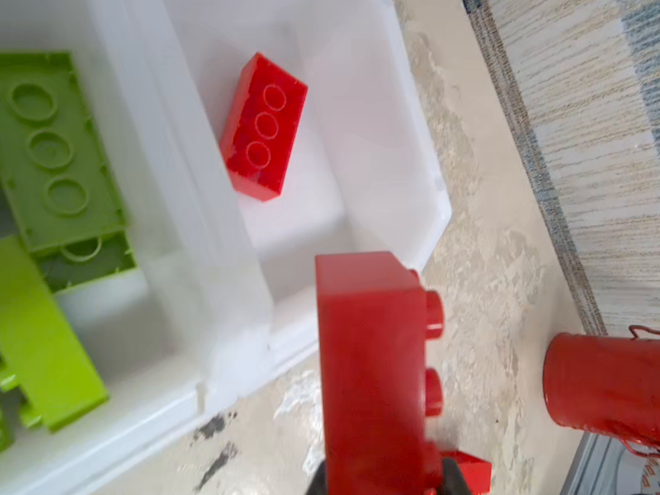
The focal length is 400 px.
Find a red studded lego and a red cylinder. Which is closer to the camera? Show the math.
Red studded lego: at (256, 144), depth ≈ 20.3 cm
Red cylinder: at (610, 380), depth ≈ 35.9 cm
Compare the depths: 20.3 < 35.9
Answer: red studded lego
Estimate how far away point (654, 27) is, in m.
0.340
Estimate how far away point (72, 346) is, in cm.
14.1
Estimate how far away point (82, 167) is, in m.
0.148
